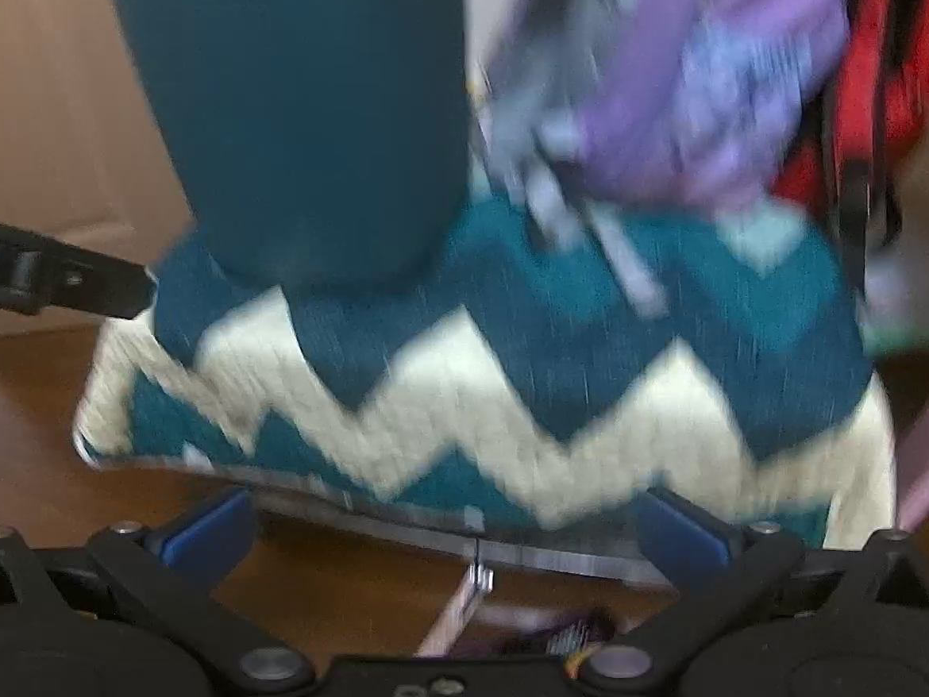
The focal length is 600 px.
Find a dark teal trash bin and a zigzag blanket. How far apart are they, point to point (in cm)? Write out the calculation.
Dark teal trash bin: at (295, 31), depth ~ 28.0 cm
Zigzag blanket: at (499, 392), depth ~ 37.6 cm
Gap in the image plane ~ 23.0 cm
Depth gap = 37.6 - 28.0 = 9.6 cm
Straight-line distance = sqrt(gap in the image plane**2 + depth gap**2) = sqrt(23.0**2 + 9.6**2) = 24.9 cm
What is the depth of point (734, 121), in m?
0.386
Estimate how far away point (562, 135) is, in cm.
41.9
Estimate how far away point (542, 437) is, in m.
0.389
